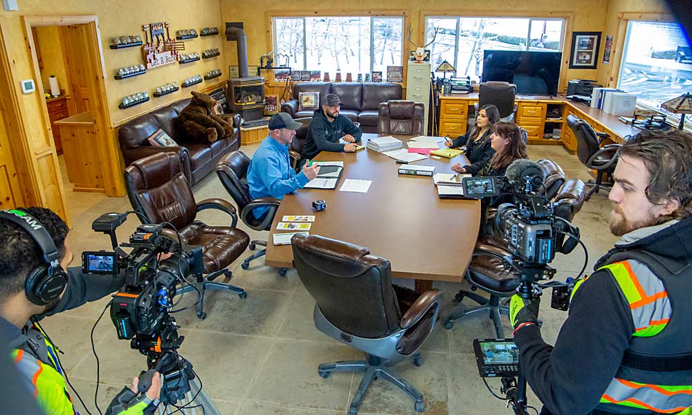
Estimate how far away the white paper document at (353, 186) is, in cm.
382.4
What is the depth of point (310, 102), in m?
8.062
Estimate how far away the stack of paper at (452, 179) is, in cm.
387.7
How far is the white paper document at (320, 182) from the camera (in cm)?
381.3
